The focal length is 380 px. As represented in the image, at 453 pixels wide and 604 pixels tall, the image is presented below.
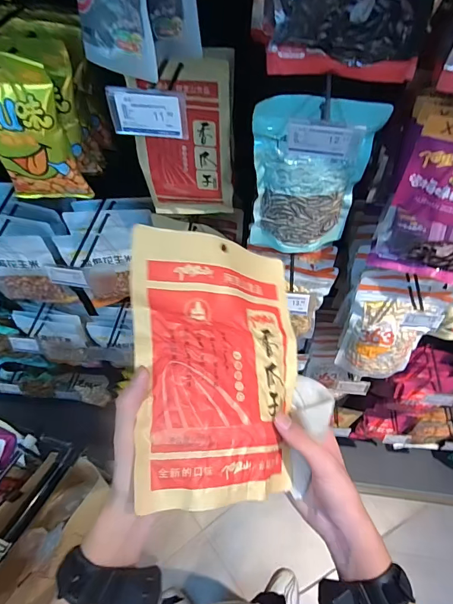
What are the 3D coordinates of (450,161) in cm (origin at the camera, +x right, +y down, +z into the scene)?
(29.8, -18.5, 50.2)

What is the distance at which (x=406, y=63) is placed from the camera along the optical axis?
0.464m

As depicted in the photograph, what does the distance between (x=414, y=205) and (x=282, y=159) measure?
0.683ft

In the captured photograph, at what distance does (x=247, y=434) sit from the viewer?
35.0cm

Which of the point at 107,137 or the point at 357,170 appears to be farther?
the point at 107,137

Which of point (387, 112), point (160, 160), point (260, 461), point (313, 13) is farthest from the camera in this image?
point (160, 160)

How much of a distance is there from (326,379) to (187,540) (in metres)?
0.845

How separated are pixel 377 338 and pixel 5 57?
0.733m

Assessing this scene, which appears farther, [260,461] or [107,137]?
[107,137]

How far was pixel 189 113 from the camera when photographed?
0.588 meters

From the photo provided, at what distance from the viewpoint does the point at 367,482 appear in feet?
4.681

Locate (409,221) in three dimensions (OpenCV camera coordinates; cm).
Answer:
(28.2, -12.2, 58.0)

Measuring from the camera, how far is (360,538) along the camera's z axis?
34.7cm

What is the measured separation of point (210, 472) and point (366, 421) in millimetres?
1067

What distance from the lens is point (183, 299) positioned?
37.9 centimetres

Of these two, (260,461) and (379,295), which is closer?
(260,461)

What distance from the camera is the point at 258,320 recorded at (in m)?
0.415

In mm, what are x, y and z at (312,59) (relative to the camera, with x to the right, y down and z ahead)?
(105, -285, 471)

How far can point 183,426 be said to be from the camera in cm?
32.9

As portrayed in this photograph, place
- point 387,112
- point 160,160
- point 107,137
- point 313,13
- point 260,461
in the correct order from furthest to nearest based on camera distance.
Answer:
point 107,137, point 160,160, point 387,112, point 313,13, point 260,461

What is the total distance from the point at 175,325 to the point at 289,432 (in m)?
0.152

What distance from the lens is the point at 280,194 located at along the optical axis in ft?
1.953

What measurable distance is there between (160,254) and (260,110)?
262mm
